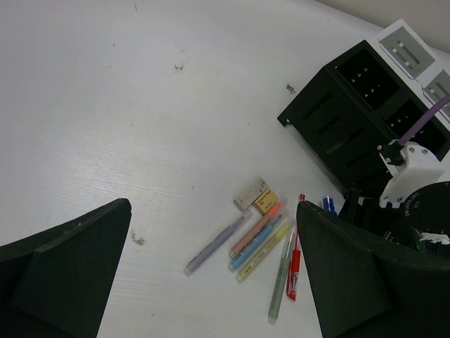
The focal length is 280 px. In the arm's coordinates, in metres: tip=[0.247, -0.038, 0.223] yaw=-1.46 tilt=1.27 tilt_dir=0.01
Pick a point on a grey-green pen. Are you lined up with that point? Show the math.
Grey-green pen: at (277, 295)
Spot straight below the gripper: (168, 247)
Gap right in the image: about 0.142 m
Gap up in the image: about -0.056 m
Image right, in the arm's axes = (cos(yaw), sin(yaw)) = (cos(-1.46), sin(-1.46)) = (0.111, -0.994)
Image up, in the arm's axes = (-sin(yaw), cos(yaw)) = (0.994, 0.111)
Move = gap right * image right + gap up * image up = 0.142 * (0.111, -0.994) + (-0.056) * (0.994, 0.111) = (-0.040, -0.147) m
Goal = tip + move = (0.247, -0.038) + (-0.040, -0.147) = (0.207, -0.185) m
Distance to move = sqrt((-0.040)^2 + (-0.147)^2) = 0.152 m
Lined up (within 0.02 m)? 0.152 >= 0.02, so no
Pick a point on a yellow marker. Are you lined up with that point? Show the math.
Yellow marker: at (244, 272)
Spot straight below the gripper: (168, 247)
Gap right in the image: about 0.096 m
Gap up in the image: about -0.029 m
Image right, in the arm's axes = (cos(yaw), sin(yaw)) = (cos(-1.46), sin(-1.46)) = (0.111, -0.994)
Image up, in the arm's axes = (-sin(yaw), cos(yaw)) = (0.994, 0.111)
Move = gap right * image right + gap up * image up = 0.096 * (0.111, -0.994) + (-0.029) * (0.994, 0.111) = (-0.018, -0.099) m
Goal = tip + move = (0.247, -0.038) + (-0.018, -0.099) = (0.229, -0.137) m
Distance to move = sqrt((-0.018)^2 + (-0.099)^2) = 0.101 m
Lined up (within 0.02 m)? 0.101 >= 0.02, so no
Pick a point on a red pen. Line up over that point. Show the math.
Red pen: at (294, 267)
Spot straight below the gripper: (168, 247)
Gap right in the image: about 0.170 m
Gap up in the image: about -0.022 m
Image right, in the arm's axes = (cos(yaw), sin(yaw)) = (cos(-1.46), sin(-1.46)) = (0.111, -0.994)
Image up, in the arm's axes = (-sin(yaw), cos(yaw)) = (0.994, 0.111)
Move = gap right * image right + gap up * image up = 0.170 * (0.111, -0.994) + (-0.022) * (0.994, 0.111) = (-0.003, -0.171) m
Goal = tip + move = (0.247, -0.038) + (-0.003, -0.171) = (0.244, -0.209) m
Distance to move = sqrt((-0.003)^2 + (-0.171)^2) = 0.171 m
Lined up before moving (within 0.02 m)? 0.171 >= 0.02, so no
